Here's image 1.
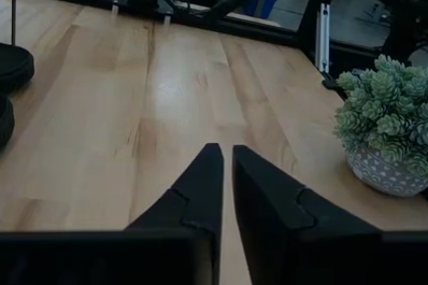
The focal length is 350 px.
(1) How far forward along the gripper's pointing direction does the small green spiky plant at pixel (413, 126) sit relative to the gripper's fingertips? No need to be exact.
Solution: approximately 8 inches
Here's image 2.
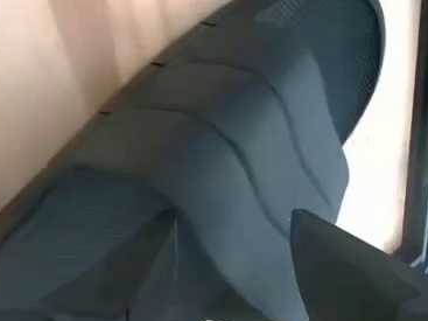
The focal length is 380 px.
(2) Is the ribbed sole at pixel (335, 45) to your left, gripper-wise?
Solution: no
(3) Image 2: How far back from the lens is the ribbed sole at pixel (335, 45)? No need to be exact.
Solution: approximately 8 inches
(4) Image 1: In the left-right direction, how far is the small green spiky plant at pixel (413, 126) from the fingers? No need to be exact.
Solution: 8 inches right
